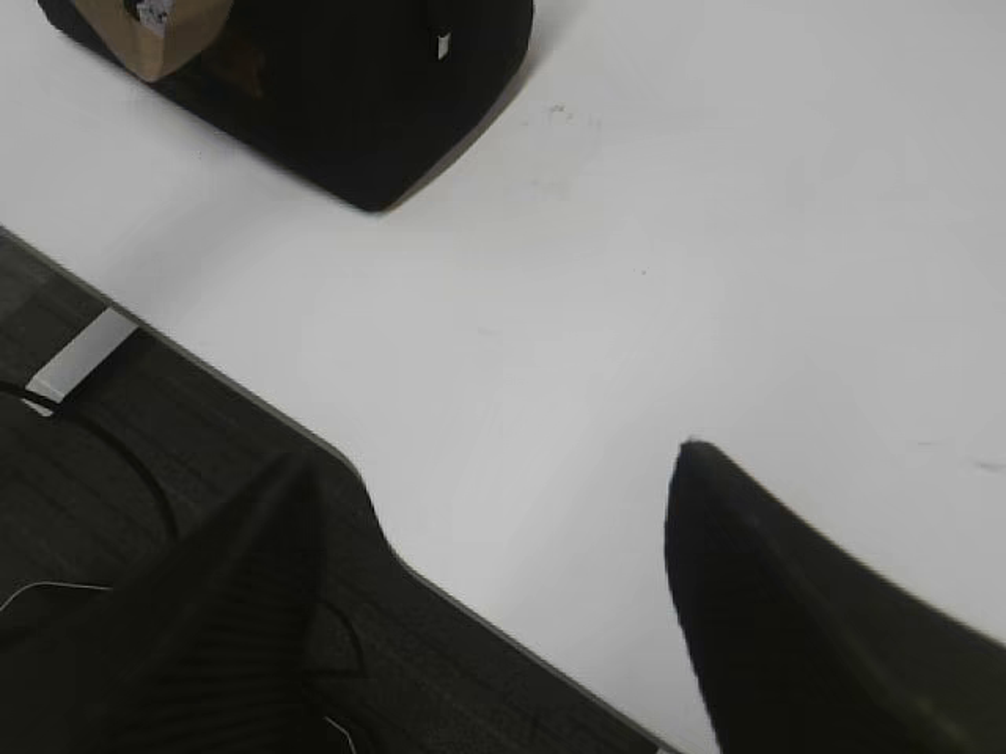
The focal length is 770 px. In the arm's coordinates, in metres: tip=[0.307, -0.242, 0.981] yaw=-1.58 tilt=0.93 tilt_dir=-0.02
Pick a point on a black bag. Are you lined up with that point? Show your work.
Black bag: pixel (354, 93)
Going straight down, the gripper lands at: (478, 732)
Gap right in the picture ≈ -0.058 m
Gap up in the picture ≈ 0.240 m
Picture right, in the arm's axes = (cos(yaw), sin(yaw)) = (cos(-1.58), sin(-1.58)) = (-0.009, -1.000)
Picture up, in the arm's axes = (-sin(yaw), cos(yaw)) = (1.000, -0.009)
Move = gap right · picture right + gap up · picture up = -0.058 · (-0.009, -1.000) + 0.240 · (1.000, -0.009) = (0.241, 0.056) m
New position = tip + move = (0.307, -0.242) + (0.241, 0.056) = (0.548, -0.186) m
Length of the move = √(0.241² + 0.056²) = 0.247 m
Lined up (within 0.02 m)? 0.247 ≥ 0.02, so no
